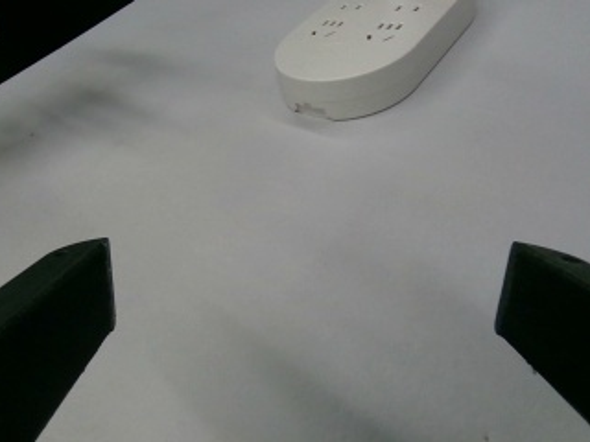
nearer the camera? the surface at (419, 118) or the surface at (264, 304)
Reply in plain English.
That's the surface at (264, 304).

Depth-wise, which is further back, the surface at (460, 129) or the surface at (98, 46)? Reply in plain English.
The more distant is the surface at (98, 46).

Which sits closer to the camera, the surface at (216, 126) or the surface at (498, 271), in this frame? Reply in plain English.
The nearer one is the surface at (498, 271).

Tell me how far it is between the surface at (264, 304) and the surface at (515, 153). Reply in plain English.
My estimate is 15 centimetres.

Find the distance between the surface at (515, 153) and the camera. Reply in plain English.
It's about 21 centimetres away.

